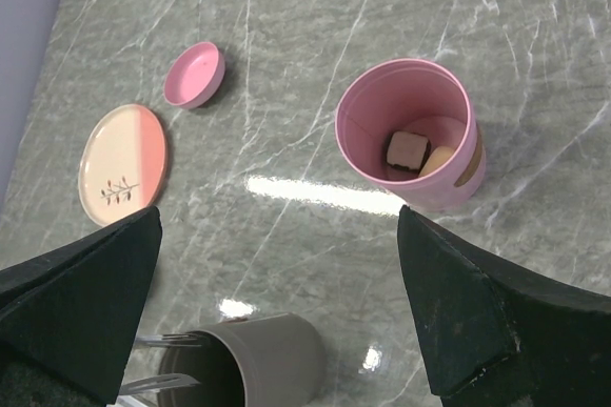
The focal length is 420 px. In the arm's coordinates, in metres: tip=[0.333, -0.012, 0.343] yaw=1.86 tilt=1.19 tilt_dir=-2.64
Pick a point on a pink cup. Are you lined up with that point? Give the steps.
Pink cup: pixel (401, 95)
Going straight down, the gripper lands at: (443, 256)
Error right in the picture ~ -0.010 m
Error up in the picture ~ 0.148 m
Picture right, in the arm's axes = (cos(yaw), sin(yaw)) = (cos(1.86), sin(1.86)) = (-0.285, 0.958)
Picture up, in the arm's axes = (-sin(yaw), cos(yaw)) = (-0.958, -0.285)
Move = error right * picture right + error up * picture up = -0.010 * (-0.285, 0.958) + 0.148 * (-0.958, -0.285) = (-0.139, -0.052) m
Target = tip + move = (0.333, -0.012) + (-0.139, -0.052) = (0.194, -0.064) m
Distance to move = sqrt((-0.139)**2 + (-0.052)**2) = 0.148 m
Lined up (within 0.02 m)? 0.148 >= 0.02, so no
